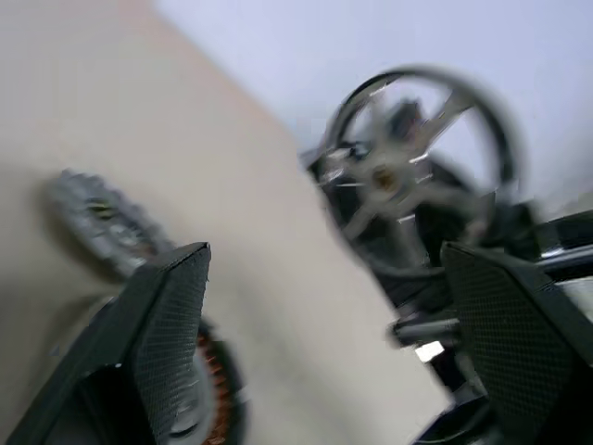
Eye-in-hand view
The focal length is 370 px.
Question: How far does the camera sit from the housing at column 211, row 384? No need to be exact. Tell me briefly.
Answer: 18 centimetres or so.

Question: How far does the camera sit from the point at column 476, row 263? No need to be exact. Tell me briefly.
Answer: 9 centimetres or so.

Question: How far does the camera sit from the point at column 124, row 228? No need to be exact. Tell me briefly.
Answer: 21 centimetres or so.

Question: How far does the camera sit from the point at column 272, row 109? No need to be exact. Tell me briefly.
Answer: 85 centimetres or so.

Question: How far does the camera sit from the point at column 303, row 371? No need to be exact. Tell me briefly.
Answer: 31 centimetres or so.

Question: How far does the camera sit from the point at column 296, row 372? No need to be exact. Tell me briefly.
Answer: 30 centimetres or so.

Question: Camera distance of the point at column 510, row 354? No need to be exact. Tell me briefly.
Answer: Roughly 7 centimetres from the viewpoint.

